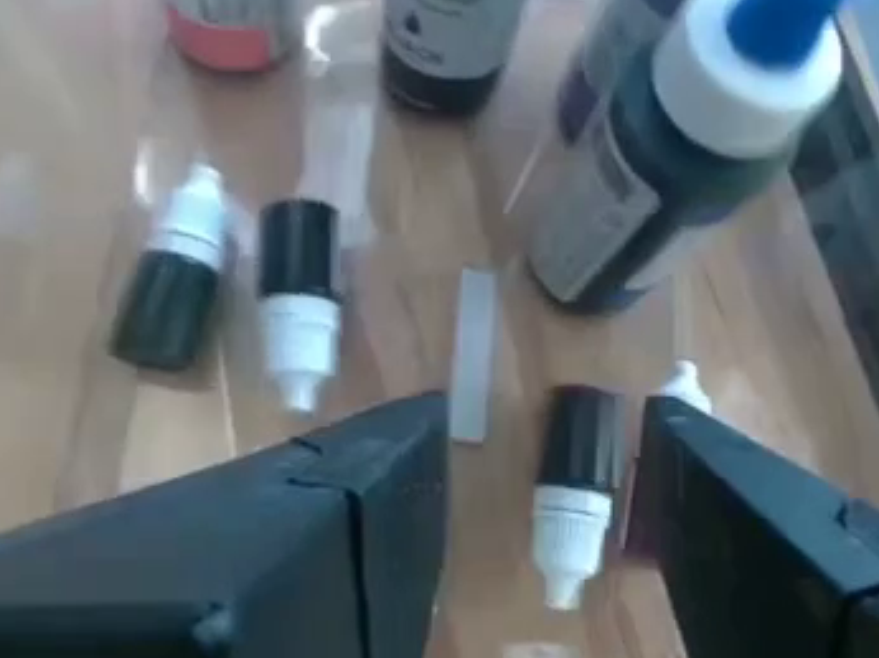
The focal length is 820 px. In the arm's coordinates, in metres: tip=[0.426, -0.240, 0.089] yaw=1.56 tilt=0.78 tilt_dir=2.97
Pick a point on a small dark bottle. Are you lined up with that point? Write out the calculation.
Small dark bottle: pixel (570, 471)
Going straight down, the gripper lands at: (464, 518)
Gap right in the picture ~ 0.022 m
Gap up in the picture ~ 0.009 m
Picture right, in the arm's axes = (cos(yaw), sin(yaw)) = (cos(1.56), sin(1.56)) = (0.011, 1.000)
Picture up, in the arm's axes = (-sin(yaw), cos(yaw)) = (-1.000, 0.011)
Move = gap right * picture right + gap up * picture up = 0.022 * (0.011, 1.000) + 0.009 * (-1.000, 0.011) = (-0.009, 0.022) m
Target = tip + move = (0.426, -0.240) + (-0.009, 0.022) = (0.417, -0.218) m
Distance to move = sqrt((-0.009)**2 + 0.022**2) = 0.024 m
Lined up (within 0.02 m)? 0.024 >= 0.02, so no
